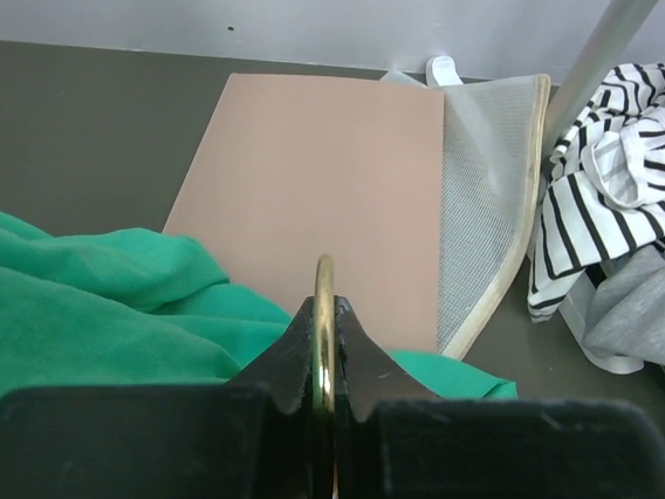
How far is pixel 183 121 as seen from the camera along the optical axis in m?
0.470

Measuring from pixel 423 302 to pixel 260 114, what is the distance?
0.258 m

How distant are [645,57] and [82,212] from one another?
621 millimetres

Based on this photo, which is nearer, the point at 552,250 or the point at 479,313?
the point at 552,250

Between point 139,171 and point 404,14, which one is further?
point 404,14

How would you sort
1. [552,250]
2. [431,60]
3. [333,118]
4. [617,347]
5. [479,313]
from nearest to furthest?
1. [617,347]
2. [552,250]
3. [479,313]
4. [333,118]
5. [431,60]

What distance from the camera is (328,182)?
16.85 inches

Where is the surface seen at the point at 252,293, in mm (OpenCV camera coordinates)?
(-57, 31, 325)

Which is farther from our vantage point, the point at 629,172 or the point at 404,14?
the point at 404,14

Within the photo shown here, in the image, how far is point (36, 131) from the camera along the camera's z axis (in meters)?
0.450

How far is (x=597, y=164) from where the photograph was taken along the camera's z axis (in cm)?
34.1

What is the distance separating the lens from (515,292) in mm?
401

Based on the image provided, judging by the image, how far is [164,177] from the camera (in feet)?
1.418

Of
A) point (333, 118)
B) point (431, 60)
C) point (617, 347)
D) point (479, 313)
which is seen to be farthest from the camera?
point (431, 60)

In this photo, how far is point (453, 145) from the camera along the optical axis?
46.7cm

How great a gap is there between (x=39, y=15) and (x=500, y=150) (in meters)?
0.505

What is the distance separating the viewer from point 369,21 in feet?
1.600

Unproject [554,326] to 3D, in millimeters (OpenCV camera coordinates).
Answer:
(188, 65, 390)

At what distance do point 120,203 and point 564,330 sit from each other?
408mm

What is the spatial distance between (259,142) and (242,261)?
135 mm

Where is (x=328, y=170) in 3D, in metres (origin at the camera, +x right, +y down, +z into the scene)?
(-0.004, -0.075, 0.435)

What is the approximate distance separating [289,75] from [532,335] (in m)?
0.361

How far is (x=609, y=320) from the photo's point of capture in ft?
1.052
